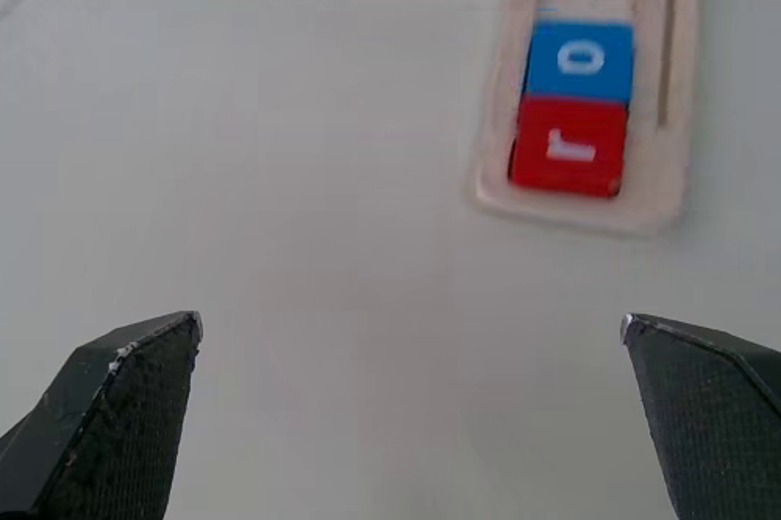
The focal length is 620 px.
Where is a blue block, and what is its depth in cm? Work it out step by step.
Pixel: (581, 60)
Endpoints: (530, 54), (632, 64)
Apparent size = √((632 - 530)² + (64 - 54)²) = 102 px
True size ≈ 3.1 cm
Distance from the camera = focal length × true size / apparent size = 620 × 3.1 / 102 = 18.8 cm
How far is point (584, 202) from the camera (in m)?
0.176
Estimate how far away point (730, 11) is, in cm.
19.5
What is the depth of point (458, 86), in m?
0.196
